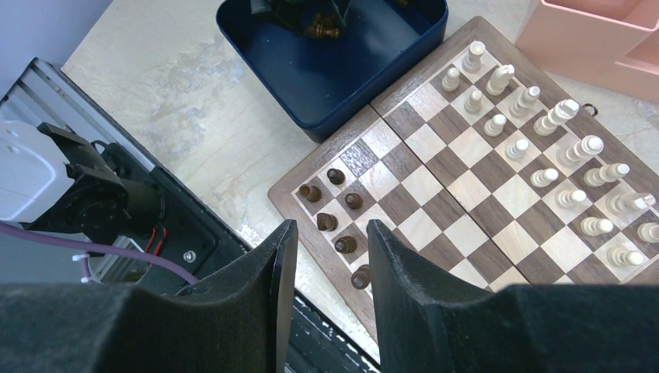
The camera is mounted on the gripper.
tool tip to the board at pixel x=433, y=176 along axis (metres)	0.133
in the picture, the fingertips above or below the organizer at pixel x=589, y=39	below
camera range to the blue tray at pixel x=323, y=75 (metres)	0.388
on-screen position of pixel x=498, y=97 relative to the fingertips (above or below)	above
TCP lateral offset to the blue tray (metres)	left: 0.012
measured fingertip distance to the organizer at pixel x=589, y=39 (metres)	0.288
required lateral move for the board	right
